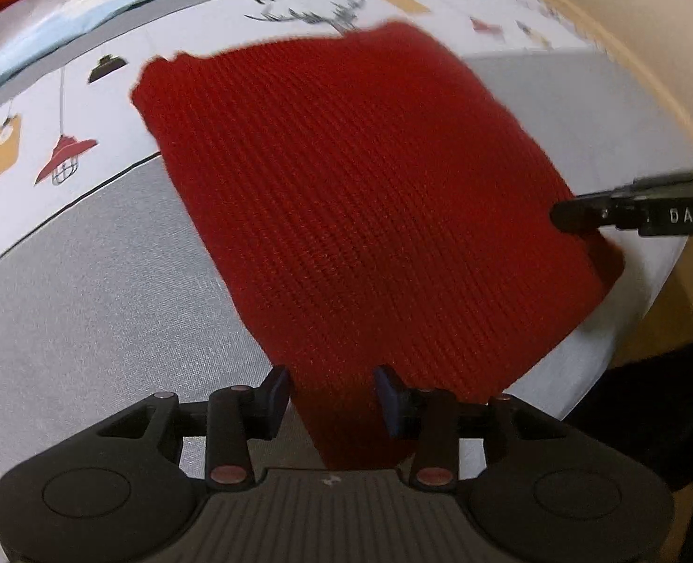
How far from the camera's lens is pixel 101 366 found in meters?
0.187

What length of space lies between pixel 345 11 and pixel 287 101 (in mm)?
352

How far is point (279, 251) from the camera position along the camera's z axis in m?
0.167

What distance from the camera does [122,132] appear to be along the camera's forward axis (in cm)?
26.4

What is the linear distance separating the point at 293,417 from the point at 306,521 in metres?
0.151

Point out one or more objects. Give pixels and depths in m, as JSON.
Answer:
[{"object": "bedsheet", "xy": [86, 313], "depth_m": 0.198}]

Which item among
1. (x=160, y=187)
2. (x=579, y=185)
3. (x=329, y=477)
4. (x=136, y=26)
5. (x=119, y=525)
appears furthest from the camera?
(x=136, y=26)

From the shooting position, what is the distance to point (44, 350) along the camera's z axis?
181 millimetres

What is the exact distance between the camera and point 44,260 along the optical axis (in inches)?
8.15

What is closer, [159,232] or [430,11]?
[159,232]

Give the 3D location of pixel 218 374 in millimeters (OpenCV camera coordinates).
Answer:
(-77, 56, 197)

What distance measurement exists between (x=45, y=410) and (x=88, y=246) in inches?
5.13

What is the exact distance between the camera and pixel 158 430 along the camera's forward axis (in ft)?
0.229

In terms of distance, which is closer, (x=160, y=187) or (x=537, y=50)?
(x=160, y=187)

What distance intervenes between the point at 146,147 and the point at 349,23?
30.8 centimetres

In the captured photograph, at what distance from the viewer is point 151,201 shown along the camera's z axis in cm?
23.8

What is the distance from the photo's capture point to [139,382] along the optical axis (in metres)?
0.188

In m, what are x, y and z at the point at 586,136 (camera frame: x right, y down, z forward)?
(0.307, -0.186, 0.342)
